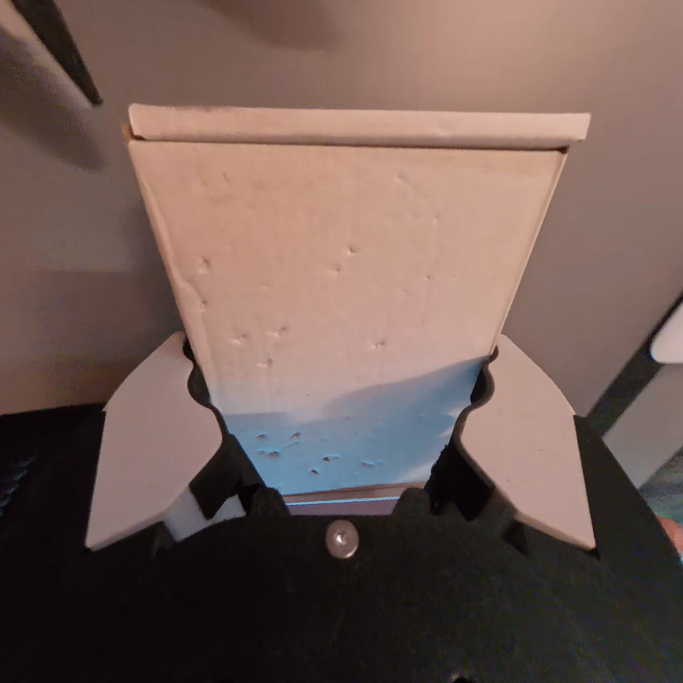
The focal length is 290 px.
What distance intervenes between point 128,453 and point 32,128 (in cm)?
14.2

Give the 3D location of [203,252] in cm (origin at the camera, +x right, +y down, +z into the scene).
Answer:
(-3.7, -2.4, 7.7)

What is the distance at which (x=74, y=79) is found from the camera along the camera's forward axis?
7.8 cm

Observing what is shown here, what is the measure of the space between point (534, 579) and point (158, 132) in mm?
110

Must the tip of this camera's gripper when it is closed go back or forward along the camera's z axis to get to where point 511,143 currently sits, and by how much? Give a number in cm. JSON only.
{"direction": "back", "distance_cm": 7.6}

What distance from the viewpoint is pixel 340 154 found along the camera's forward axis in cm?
6.7

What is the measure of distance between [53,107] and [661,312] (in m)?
0.398

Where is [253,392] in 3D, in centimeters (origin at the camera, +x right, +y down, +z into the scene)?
(-3.2, 1.9, 10.5)

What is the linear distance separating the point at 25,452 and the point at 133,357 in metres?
0.084

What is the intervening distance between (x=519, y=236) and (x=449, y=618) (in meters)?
0.087

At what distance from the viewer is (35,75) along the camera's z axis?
108mm

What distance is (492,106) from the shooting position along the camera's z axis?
0.455ft

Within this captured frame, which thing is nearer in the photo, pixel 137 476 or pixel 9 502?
pixel 137 476

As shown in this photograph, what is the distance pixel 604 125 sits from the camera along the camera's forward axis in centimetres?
15.2

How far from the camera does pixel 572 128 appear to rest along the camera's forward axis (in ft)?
0.219

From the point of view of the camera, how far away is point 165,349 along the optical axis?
104mm

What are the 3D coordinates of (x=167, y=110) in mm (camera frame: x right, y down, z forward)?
(-37, -49, 61)

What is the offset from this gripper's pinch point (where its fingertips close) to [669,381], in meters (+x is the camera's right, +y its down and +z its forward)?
(0.323, 0.047, 0.138)

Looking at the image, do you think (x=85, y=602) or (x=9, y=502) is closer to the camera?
(x=85, y=602)

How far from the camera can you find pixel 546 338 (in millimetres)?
225

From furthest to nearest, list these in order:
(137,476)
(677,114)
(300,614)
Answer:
(677,114) → (137,476) → (300,614)

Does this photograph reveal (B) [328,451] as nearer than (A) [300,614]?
No

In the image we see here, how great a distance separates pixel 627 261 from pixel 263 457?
0.877 ft

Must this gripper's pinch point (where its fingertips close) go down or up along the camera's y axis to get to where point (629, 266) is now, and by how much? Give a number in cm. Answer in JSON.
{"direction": "up", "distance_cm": 4.5}

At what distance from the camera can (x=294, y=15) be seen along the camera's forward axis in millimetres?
112

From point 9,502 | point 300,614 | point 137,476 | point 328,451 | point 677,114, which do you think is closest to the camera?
point 300,614

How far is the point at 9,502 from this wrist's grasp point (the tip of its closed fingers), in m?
0.249
